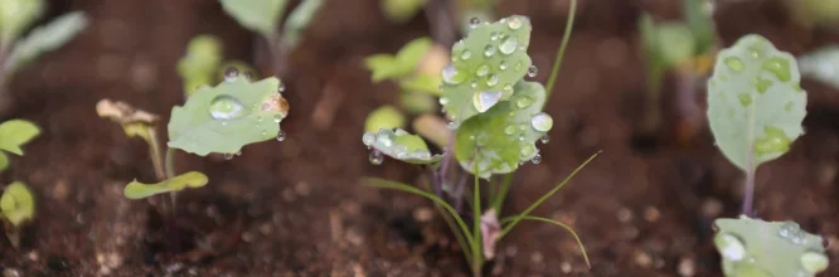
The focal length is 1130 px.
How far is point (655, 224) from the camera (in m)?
0.269
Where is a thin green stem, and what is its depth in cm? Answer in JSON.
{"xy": [544, 198], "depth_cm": 22.7}
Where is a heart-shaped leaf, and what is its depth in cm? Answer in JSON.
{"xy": [755, 102], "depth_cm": 23.8}
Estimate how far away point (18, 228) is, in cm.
24.2
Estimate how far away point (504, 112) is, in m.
0.231
